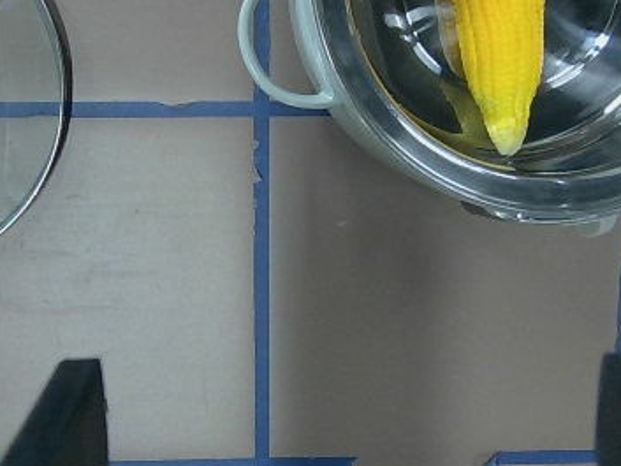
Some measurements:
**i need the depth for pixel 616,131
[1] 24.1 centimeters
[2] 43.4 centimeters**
[2] 43.4 centimeters

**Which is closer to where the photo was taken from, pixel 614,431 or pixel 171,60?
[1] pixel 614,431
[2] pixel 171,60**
[1] pixel 614,431

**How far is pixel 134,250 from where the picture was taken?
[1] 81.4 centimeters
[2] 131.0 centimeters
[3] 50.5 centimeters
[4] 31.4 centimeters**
[3] 50.5 centimeters

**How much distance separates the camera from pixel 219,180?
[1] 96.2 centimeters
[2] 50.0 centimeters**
[2] 50.0 centimeters

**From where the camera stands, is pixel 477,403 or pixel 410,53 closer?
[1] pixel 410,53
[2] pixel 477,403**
[1] pixel 410,53

